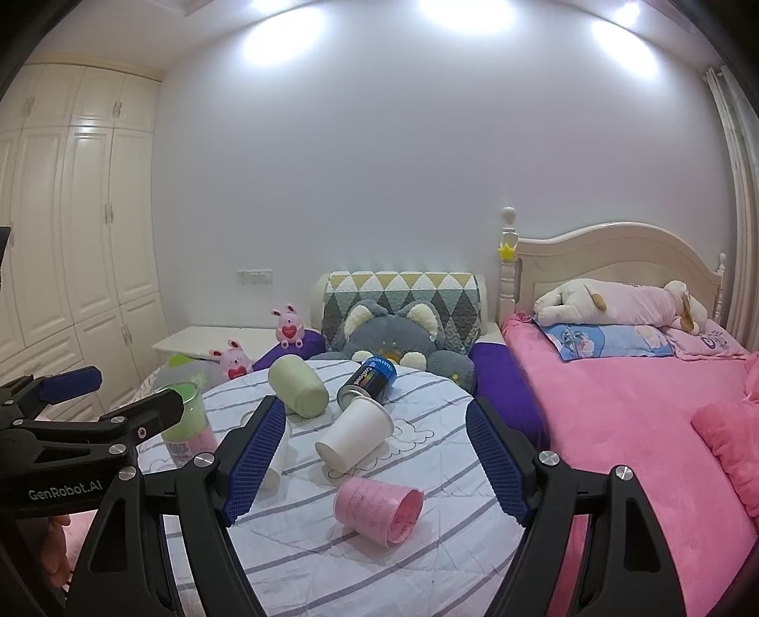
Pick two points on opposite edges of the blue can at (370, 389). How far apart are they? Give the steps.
Actual span ≈ 6.4 cm
Edge pixels: (354, 374), (383, 401)
Span in the image = √((383 − 354)² + (401 − 374)²) = 40 px
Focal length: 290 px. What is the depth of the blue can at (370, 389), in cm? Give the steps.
Depth = focal length × actual span / span in the image = 290 × 6.4 / 40 = 46.4 cm
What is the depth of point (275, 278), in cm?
148.9
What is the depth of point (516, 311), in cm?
123.3
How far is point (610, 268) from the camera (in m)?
1.06
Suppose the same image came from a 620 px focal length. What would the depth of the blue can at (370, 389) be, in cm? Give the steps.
Depth = focal length × actual span / span in the image = 620 × 6.4 / 40 = 99.2 cm
